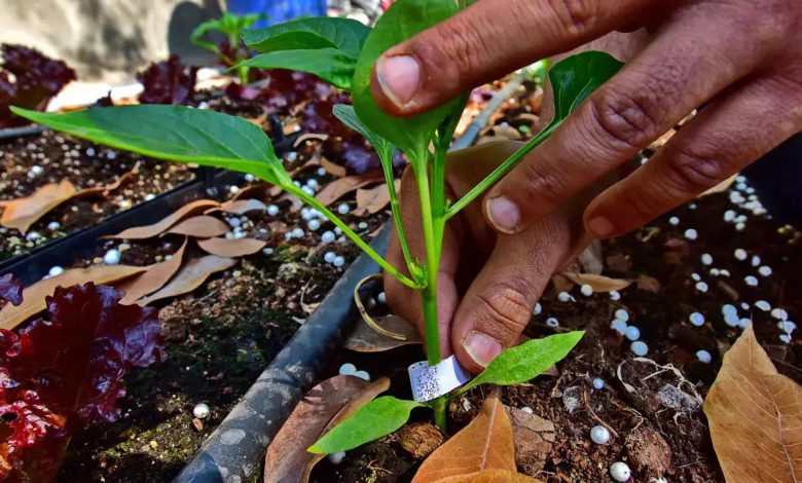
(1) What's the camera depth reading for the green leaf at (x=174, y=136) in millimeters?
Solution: 174 millimetres
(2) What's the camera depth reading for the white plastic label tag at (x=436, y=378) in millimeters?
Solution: 244 millimetres
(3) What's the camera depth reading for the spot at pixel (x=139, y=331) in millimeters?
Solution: 267 millimetres
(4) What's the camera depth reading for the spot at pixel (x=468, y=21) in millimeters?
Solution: 185 millimetres
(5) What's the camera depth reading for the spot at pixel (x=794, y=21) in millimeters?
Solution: 202 millimetres
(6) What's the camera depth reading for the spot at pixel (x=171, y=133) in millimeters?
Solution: 174 millimetres
